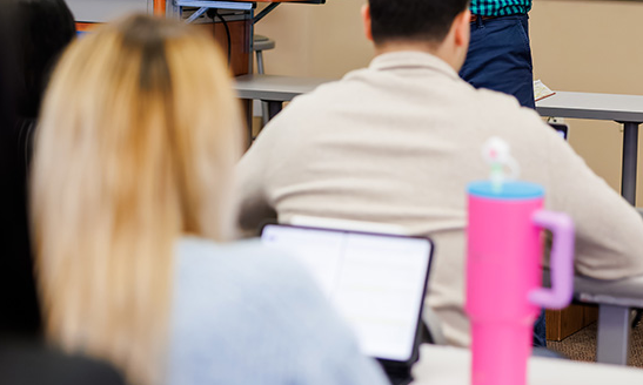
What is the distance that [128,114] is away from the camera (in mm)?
1047

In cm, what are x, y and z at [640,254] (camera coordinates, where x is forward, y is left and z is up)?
(197, -48, -9)

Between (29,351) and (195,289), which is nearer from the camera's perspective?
(29,351)

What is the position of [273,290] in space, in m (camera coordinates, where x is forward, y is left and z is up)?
(1.09, 0.04, -0.08)

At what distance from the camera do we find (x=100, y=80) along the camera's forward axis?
1.06 m

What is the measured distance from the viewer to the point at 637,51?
5.32 m

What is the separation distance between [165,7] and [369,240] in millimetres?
2731

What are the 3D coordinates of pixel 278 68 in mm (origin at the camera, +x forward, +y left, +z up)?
(6054, 210, 600)

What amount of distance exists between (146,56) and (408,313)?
66 centimetres

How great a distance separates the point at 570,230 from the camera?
1431mm

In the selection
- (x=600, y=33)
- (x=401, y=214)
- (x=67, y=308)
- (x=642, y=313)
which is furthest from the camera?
(x=600, y=33)

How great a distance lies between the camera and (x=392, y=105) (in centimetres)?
191

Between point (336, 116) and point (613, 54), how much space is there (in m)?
3.67

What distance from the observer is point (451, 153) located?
1865 millimetres

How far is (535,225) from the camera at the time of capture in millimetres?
1460

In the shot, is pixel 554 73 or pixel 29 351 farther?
pixel 554 73

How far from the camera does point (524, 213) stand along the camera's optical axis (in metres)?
1.44

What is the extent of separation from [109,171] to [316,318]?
0.25m

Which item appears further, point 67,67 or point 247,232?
point 247,232

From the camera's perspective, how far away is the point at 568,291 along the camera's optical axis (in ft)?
4.75

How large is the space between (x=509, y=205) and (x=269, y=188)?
1.98ft

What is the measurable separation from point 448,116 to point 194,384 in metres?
0.89

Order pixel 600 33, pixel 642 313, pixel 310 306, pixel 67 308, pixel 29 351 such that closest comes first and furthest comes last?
1. pixel 29 351
2. pixel 67 308
3. pixel 310 306
4. pixel 642 313
5. pixel 600 33
